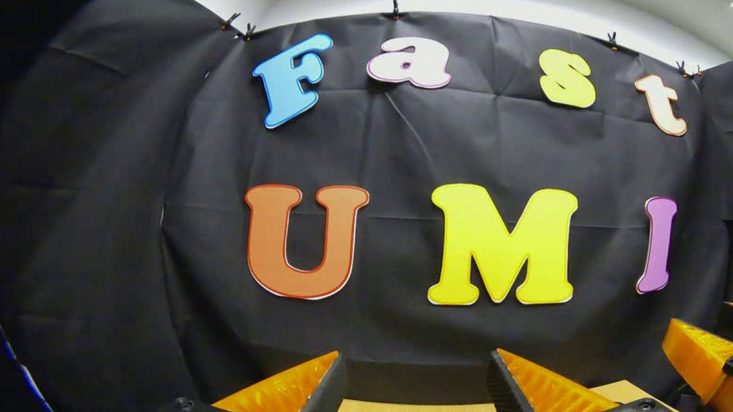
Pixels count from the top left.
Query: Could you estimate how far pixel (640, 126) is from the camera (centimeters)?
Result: ~53.5 centimeters
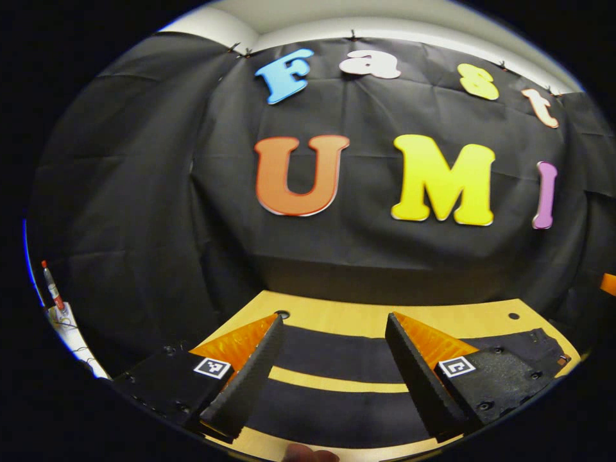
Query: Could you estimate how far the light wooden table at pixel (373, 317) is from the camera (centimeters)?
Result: ~53.9 centimeters
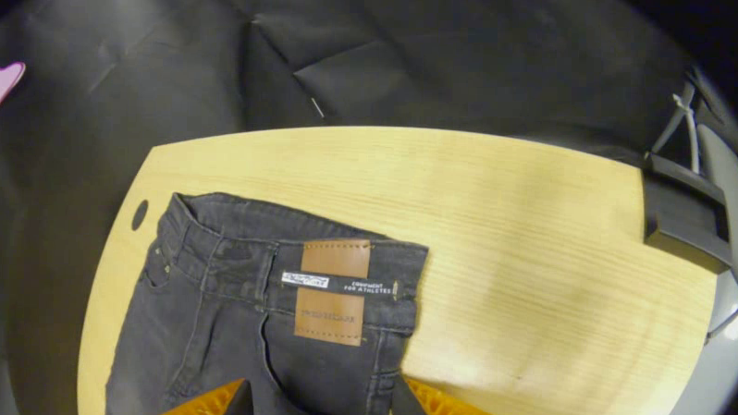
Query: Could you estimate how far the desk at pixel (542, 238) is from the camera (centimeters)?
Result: ~13.2 centimeters
